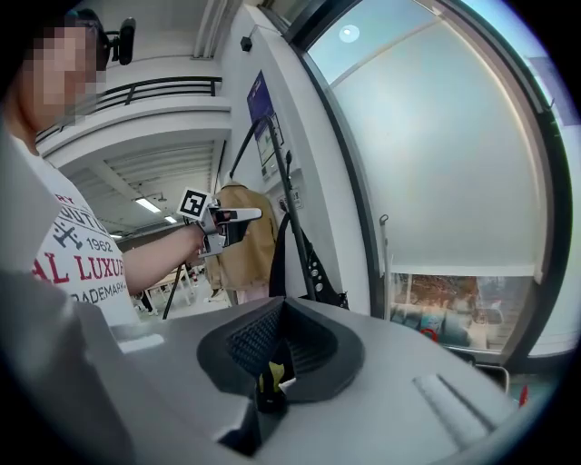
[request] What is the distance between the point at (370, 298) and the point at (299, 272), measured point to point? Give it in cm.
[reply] 49.8 cm
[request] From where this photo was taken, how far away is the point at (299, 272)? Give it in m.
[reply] 0.918 m
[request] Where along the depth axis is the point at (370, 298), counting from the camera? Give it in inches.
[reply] 28.9 in
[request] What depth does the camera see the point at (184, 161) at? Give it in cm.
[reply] 205.1 cm
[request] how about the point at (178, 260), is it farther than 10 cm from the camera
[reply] yep
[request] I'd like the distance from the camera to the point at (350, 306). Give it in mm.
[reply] 620 mm
